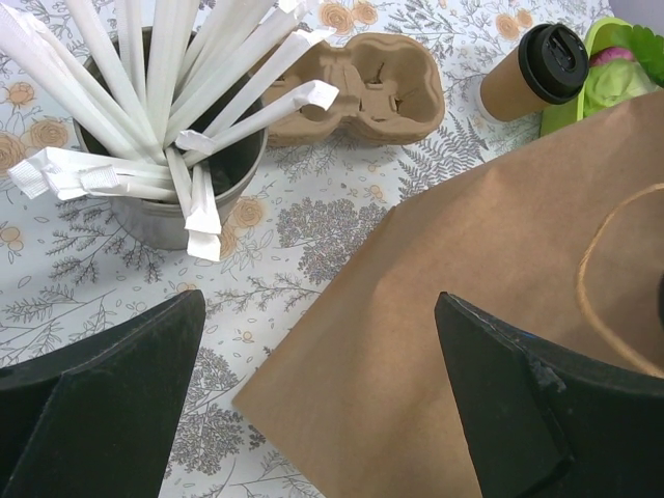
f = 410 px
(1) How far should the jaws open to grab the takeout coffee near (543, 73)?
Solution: ~7.7 centimeters
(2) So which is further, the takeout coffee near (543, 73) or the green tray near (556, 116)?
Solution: The green tray
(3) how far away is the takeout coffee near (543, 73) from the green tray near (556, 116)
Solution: ~10.3 centimeters
